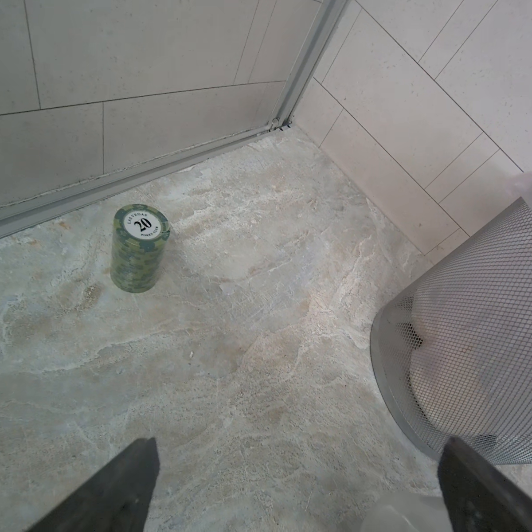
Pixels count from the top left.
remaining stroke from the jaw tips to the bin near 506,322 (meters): 0.152
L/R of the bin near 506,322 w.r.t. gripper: right
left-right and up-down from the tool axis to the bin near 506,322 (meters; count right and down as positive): (0.182, 0.060)
